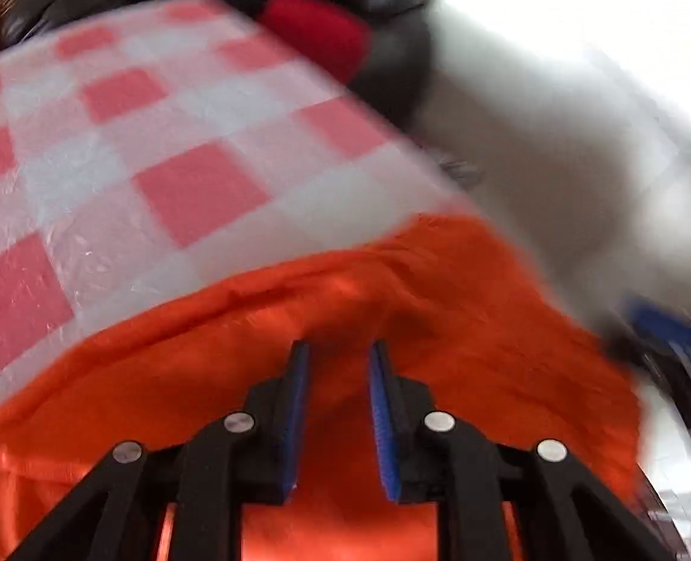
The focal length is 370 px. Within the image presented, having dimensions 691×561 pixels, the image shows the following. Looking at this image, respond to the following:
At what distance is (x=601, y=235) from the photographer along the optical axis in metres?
0.739

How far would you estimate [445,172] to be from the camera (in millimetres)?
783

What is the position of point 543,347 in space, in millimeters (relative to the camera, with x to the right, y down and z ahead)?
(96, 33, 159)

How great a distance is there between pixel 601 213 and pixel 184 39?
2.891 feet

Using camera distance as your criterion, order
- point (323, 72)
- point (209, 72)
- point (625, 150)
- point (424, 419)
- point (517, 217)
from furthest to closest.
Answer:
1. point (517, 217)
2. point (625, 150)
3. point (323, 72)
4. point (209, 72)
5. point (424, 419)

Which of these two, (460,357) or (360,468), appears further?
(460,357)

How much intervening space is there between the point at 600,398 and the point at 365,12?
0.820 m

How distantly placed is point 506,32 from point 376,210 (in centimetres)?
77.5

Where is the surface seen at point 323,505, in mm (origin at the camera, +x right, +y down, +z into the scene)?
(-7, 72, 102)

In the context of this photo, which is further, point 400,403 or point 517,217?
point 517,217

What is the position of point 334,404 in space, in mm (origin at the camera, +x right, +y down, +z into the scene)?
(-4, 43, 122)

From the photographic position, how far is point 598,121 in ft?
2.011

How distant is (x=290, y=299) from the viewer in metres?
0.133

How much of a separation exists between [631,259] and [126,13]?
103.8 centimetres

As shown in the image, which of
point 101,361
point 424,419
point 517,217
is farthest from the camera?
point 517,217

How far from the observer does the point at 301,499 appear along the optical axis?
0.336 feet

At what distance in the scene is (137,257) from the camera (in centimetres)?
14.7

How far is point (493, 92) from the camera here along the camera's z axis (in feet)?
2.507

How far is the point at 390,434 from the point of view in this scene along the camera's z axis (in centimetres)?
7.7

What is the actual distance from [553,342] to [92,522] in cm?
19.3

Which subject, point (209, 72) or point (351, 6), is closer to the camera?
point (209, 72)

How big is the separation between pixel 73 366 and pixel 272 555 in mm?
93

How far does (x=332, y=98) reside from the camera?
0.821 feet
